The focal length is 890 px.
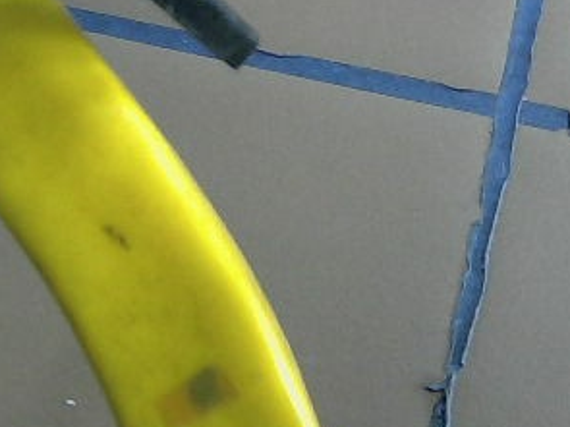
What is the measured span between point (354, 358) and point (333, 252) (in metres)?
0.040

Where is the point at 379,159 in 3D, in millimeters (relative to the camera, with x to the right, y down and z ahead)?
(37, -22, 358)

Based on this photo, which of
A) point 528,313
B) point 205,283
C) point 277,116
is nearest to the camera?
point 205,283

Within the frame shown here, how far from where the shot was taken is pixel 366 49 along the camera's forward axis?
1.218 ft

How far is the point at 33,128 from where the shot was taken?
0.132 metres

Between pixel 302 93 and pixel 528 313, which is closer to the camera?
pixel 528 313

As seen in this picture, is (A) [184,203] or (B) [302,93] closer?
(A) [184,203]

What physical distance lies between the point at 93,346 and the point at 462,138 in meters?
0.249

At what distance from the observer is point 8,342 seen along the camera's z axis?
1.141 ft

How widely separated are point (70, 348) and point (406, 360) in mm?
126

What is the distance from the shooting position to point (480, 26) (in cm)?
37.1

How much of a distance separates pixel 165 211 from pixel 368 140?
0.236 m

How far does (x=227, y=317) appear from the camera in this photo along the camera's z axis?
0.132 m

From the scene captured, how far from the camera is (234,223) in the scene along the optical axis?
355 mm

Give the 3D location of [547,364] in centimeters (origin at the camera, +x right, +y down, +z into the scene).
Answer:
(9.1, 5.2, 33.5)

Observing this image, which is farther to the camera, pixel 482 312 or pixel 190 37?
pixel 190 37

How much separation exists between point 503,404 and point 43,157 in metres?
0.240

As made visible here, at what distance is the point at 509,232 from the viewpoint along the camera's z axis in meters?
0.347

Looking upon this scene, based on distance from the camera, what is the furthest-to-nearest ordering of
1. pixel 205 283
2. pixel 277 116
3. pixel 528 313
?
pixel 277 116
pixel 528 313
pixel 205 283

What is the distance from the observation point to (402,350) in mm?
338

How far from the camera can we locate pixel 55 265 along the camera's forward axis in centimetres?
13.4

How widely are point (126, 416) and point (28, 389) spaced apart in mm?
224

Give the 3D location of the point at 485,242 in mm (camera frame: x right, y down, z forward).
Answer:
(74, 10, 347)
